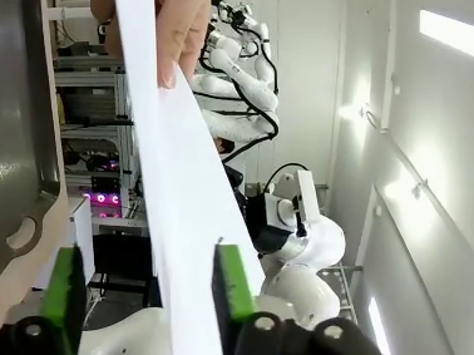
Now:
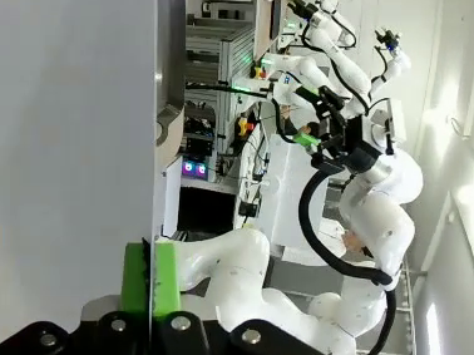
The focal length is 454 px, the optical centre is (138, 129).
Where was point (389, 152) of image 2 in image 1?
[301, 233]
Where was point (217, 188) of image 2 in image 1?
[130, 223]
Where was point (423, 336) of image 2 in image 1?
[368, 331]
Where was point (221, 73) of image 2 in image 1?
[118, 106]
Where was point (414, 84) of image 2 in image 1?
[324, 82]
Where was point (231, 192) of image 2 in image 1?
[144, 226]
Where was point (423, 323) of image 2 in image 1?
[366, 317]
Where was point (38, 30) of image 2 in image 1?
out of view
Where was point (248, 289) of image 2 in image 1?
out of view
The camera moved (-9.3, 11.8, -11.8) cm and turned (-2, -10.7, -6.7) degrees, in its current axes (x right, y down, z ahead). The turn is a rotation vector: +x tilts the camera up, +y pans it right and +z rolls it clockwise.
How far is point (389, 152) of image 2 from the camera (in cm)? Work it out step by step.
Same point in image 1: (301, 233)
Lens distortion: too large to triangulate
Depth ≈ 67.3 cm
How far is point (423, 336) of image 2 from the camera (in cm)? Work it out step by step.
Same point in image 1: (368, 331)
Lens distortion: too large to triangulate
Depth ≈ 323.4 cm
